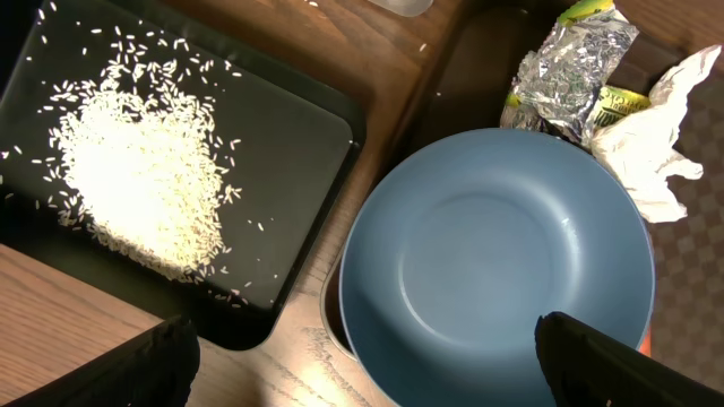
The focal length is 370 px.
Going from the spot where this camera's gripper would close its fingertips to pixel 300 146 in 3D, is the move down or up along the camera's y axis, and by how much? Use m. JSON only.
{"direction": "up", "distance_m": 0.077}

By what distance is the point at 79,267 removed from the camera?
258 millimetres

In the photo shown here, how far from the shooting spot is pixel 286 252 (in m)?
0.279

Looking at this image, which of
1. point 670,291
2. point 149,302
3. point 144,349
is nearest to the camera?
point 144,349

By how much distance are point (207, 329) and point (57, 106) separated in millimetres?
200

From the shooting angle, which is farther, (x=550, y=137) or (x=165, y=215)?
(x=165, y=215)

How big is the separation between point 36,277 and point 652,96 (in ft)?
1.568

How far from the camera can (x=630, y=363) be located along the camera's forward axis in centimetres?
6.6

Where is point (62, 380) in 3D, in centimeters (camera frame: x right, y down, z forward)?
(-5.1, 3.0, 6.2)

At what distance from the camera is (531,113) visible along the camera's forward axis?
0.828ft

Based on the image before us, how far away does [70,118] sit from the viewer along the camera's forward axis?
10.63 inches

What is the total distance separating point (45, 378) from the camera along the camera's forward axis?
0.288m

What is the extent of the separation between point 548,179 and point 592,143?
39 mm

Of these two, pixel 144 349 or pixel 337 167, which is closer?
pixel 144 349

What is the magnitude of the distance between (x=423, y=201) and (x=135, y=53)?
238mm

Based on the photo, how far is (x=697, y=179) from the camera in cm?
27.6

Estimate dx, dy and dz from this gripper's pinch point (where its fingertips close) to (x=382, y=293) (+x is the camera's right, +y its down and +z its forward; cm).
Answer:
(1.4, 3.2, 17.7)

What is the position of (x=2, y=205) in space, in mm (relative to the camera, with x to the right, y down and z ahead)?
(-272, 0, 273)

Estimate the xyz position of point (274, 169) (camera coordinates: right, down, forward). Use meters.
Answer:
(-0.068, -0.027, 0.274)

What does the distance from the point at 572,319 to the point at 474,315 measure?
208mm

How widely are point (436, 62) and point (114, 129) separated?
9.60 inches

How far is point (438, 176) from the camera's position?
256 millimetres

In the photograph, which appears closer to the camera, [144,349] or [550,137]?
[144,349]

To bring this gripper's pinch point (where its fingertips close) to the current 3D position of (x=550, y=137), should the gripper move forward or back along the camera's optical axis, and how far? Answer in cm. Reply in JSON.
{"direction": "forward", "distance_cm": 12.9}

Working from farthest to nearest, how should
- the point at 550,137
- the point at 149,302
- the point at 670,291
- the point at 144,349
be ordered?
the point at 670,291 > the point at 149,302 > the point at 550,137 > the point at 144,349

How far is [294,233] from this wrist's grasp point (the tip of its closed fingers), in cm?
19.0

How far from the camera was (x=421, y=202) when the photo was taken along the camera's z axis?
26.6 centimetres
